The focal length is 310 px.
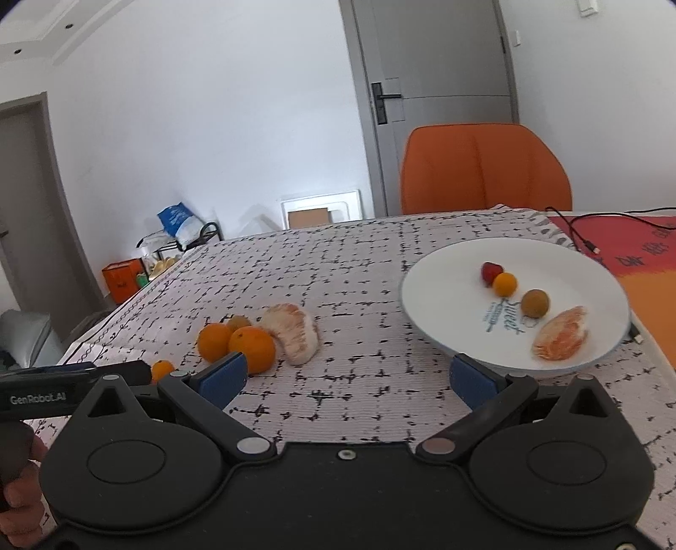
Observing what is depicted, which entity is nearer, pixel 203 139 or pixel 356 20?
pixel 356 20

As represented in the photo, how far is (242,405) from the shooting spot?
223mm

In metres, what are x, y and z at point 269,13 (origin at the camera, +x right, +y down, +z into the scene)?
(-0.440, -1.504, 1.272)

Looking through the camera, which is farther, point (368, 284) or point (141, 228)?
point (141, 228)

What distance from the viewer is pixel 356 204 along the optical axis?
1747 mm

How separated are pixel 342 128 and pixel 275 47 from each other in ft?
2.105

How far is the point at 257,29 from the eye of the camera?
4.347 ft

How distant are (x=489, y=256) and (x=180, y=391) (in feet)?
1.037

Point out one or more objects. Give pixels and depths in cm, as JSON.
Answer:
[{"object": "peeled segment", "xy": [560, 334], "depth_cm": 19.3}, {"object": "brown fruit", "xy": [534, 302], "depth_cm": 23.4}, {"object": "red fruit", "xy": [490, 271], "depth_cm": 29.3}, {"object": "plate", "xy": [435, 296], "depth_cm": 28.2}]

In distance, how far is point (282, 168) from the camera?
5.648ft

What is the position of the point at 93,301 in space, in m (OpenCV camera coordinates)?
(-2.243, 0.191, 2.111)

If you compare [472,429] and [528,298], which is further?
[528,298]

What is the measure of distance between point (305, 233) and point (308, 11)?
1.557m

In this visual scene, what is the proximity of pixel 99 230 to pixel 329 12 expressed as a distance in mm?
2414

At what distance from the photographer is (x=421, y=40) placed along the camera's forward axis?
127.7cm

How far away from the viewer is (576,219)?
44.4cm

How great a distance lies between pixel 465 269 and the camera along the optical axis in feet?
1.022

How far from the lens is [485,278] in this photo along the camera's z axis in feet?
0.982
